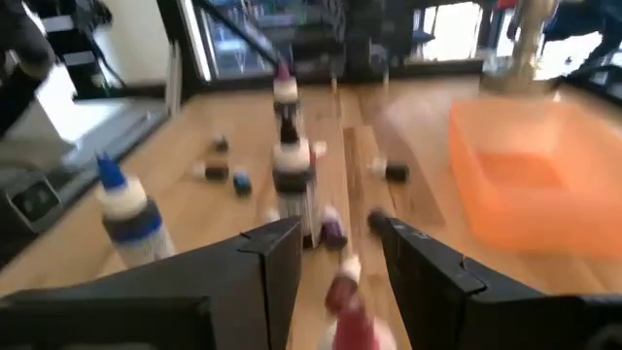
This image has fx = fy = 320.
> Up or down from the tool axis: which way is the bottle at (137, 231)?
down
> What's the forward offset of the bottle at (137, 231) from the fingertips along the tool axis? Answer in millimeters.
83 mm
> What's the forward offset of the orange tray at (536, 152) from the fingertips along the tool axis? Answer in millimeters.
258 mm
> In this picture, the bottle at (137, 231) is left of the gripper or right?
left
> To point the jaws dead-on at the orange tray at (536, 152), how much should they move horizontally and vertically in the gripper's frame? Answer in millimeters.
246 mm to the right, then 46 mm down
